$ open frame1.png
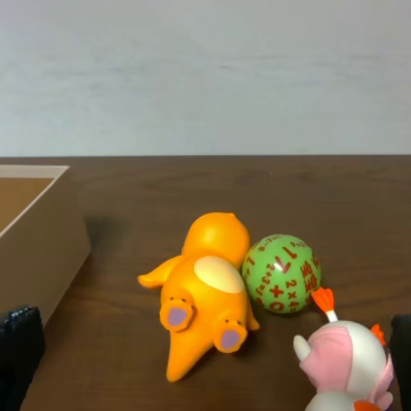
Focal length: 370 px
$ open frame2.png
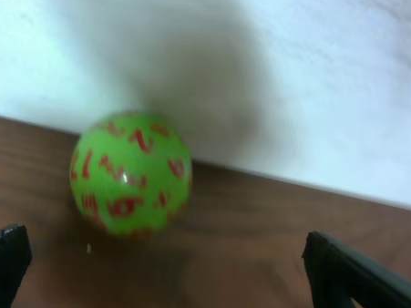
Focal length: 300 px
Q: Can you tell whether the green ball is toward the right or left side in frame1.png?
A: right
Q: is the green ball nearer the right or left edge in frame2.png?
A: left
